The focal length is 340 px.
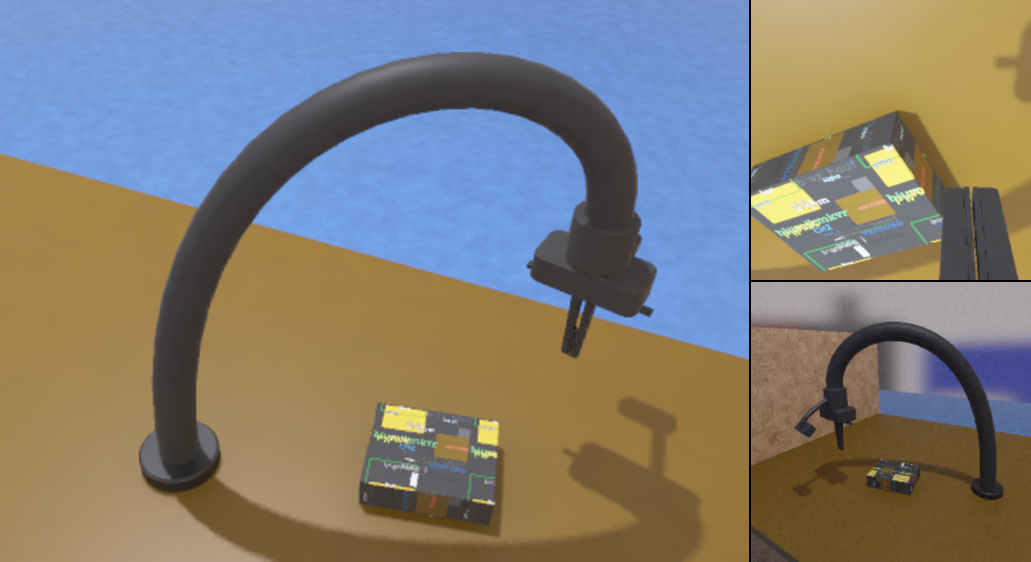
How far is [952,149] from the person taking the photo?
11.19 inches

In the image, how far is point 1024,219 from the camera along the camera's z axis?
1.082ft

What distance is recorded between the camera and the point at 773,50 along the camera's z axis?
249 mm

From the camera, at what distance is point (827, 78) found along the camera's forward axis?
25.7 cm

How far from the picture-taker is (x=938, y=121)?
26.8cm

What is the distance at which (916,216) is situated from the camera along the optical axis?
0.281 m

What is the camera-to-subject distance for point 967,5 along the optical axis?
0.210m

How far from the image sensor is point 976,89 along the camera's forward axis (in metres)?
0.246
